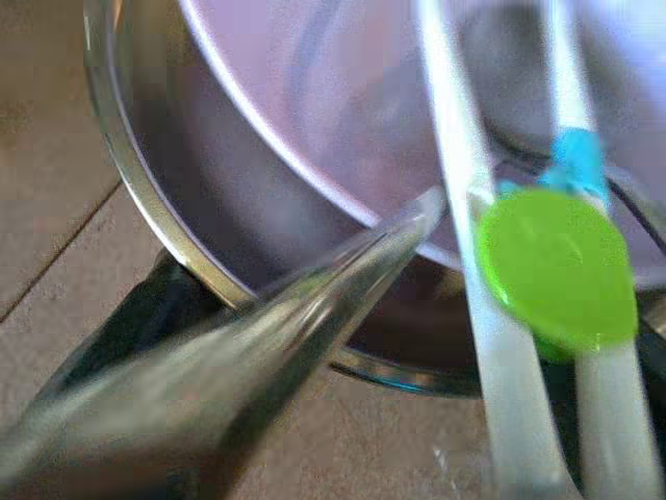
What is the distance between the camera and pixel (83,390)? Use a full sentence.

Pixel (83,390) has a depth from the camera of 63 millimeters.

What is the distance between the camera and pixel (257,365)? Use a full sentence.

Pixel (257,365) has a depth from the camera of 73 millimeters.

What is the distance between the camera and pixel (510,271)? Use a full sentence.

Pixel (510,271) has a depth from the camera of 68 millimeters.

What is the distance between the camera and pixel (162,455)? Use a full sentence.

Pixel (162,455) has a depth from the camera of 58 millimeters.

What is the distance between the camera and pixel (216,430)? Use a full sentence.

Pixel (216,430) has a depth from the camera of 66 millimeters.

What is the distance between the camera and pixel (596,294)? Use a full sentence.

Pixel (596,294) has a depth from the camera of 66 millimeters.

